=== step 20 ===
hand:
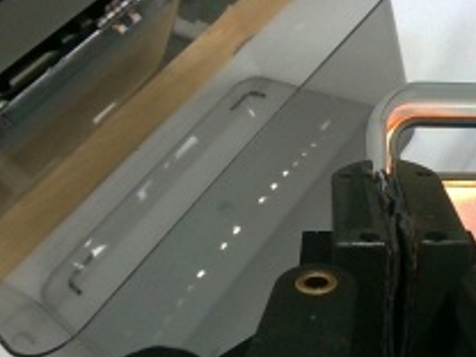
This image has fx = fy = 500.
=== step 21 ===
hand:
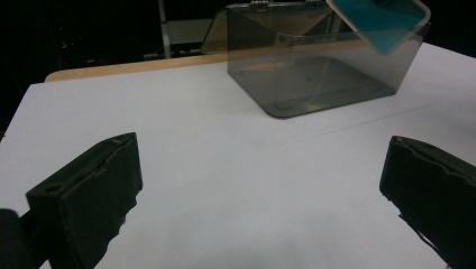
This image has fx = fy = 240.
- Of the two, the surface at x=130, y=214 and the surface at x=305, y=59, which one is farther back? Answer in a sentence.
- My answer is the surface at x=305, y=59.
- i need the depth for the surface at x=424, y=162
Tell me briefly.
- 68 mm, roughly.
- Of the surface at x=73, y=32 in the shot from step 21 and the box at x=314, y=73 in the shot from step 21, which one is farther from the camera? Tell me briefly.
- the surface at x=73, y=32 in the shot from step 21
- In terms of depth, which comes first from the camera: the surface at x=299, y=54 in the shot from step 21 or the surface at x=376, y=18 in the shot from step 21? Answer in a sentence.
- The surface at x=299, y=54 in the shot from step 21 sits closer.
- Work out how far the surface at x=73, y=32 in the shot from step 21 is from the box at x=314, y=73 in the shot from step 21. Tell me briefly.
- Roughly 1792 mm.
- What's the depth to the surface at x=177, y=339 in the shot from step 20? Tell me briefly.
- Estimated at 213 mm.
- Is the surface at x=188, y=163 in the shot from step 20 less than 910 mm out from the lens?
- yes
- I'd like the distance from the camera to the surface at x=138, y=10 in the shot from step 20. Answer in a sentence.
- I'd say 345 mm.
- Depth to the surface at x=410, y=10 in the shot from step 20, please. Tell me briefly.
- Looks like 384 mm.
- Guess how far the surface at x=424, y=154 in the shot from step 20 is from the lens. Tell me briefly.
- 285 mm or so.
